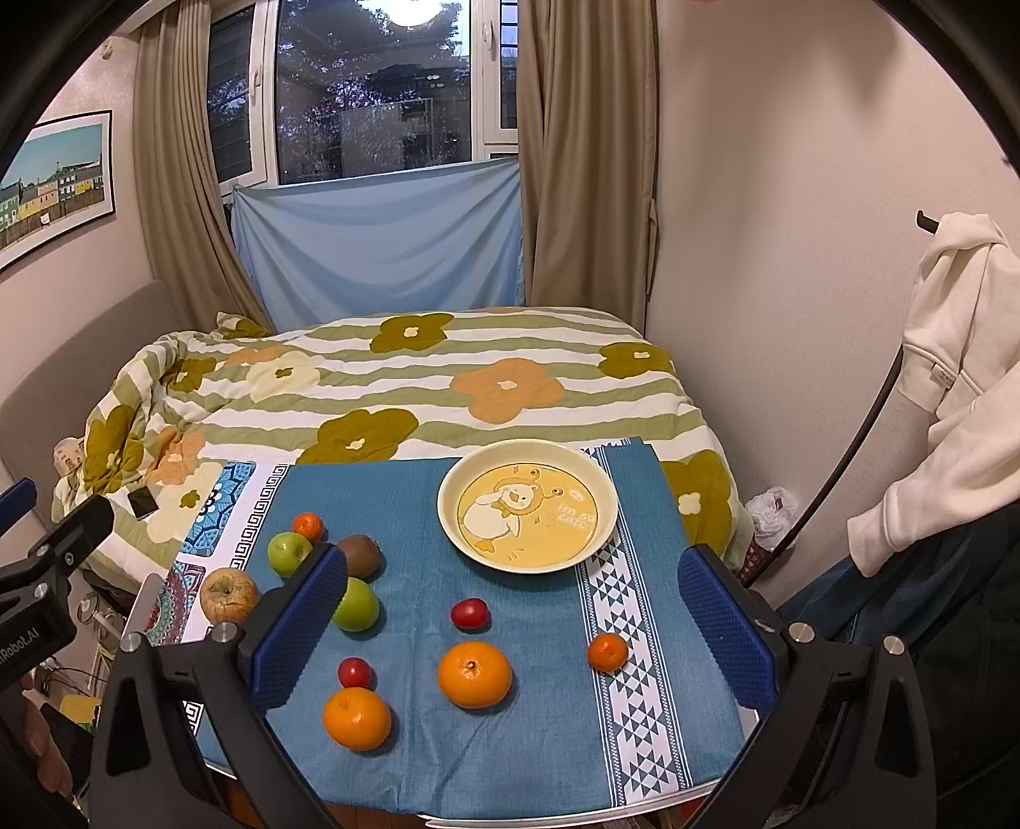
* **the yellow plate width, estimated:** 200 mm
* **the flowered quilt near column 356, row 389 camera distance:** 1019 mm
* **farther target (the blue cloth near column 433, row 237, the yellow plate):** the blue cloth
